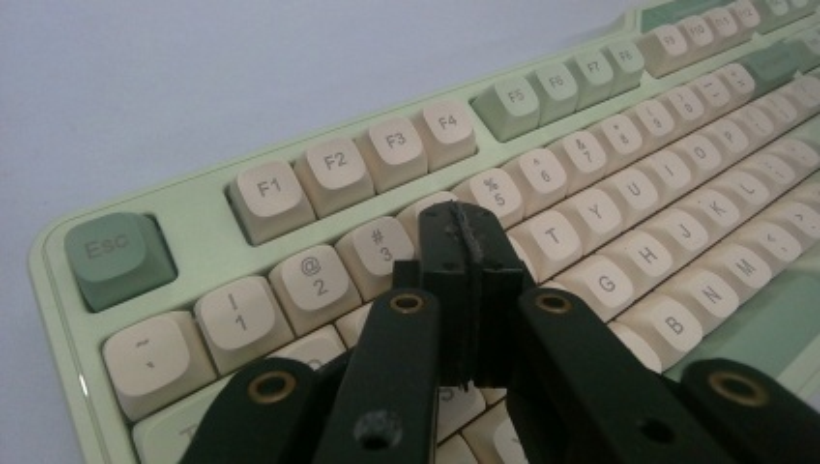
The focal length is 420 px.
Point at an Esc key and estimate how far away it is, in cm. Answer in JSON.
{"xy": [115, 256], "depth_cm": 9.2}
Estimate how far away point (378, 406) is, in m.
0.052
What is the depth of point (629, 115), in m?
0.148
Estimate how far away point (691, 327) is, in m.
0.116
